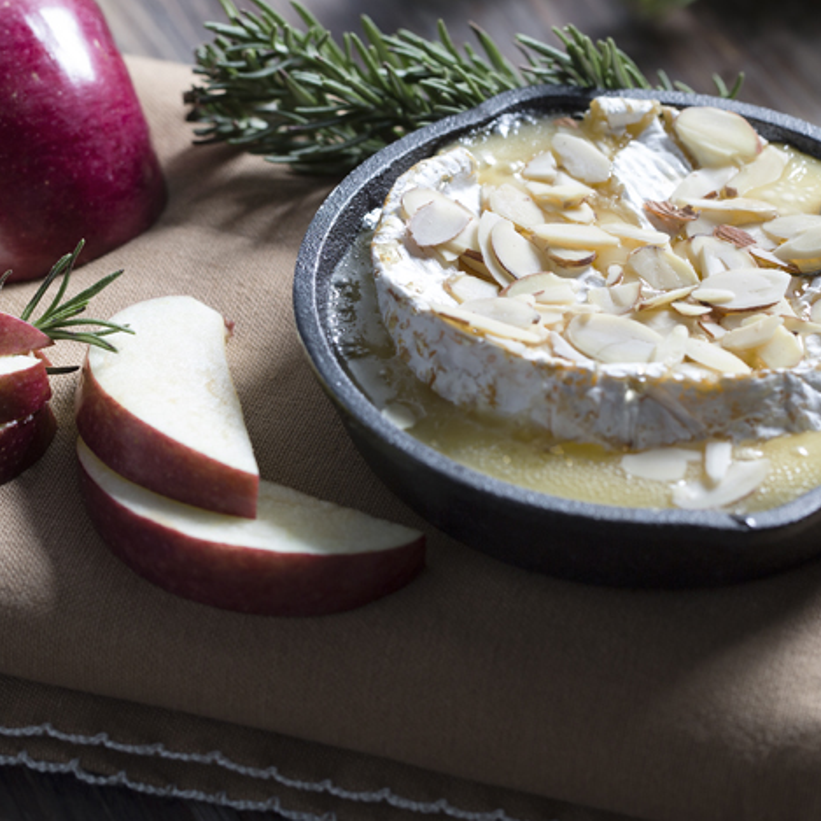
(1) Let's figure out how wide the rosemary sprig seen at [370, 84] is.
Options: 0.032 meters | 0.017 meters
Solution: 0.032 meters
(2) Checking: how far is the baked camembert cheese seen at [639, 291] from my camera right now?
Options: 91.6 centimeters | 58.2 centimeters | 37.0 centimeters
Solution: 37.0 centimeters
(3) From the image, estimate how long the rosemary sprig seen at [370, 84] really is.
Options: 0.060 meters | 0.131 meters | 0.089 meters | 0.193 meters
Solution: 0.131 meters
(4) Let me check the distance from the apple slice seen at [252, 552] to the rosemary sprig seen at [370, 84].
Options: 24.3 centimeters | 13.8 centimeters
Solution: 13.8 centimeters
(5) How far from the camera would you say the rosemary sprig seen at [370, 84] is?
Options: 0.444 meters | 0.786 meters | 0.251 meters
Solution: 0.444 meters
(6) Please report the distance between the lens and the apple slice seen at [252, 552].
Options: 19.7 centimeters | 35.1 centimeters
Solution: 35.1 centimeters
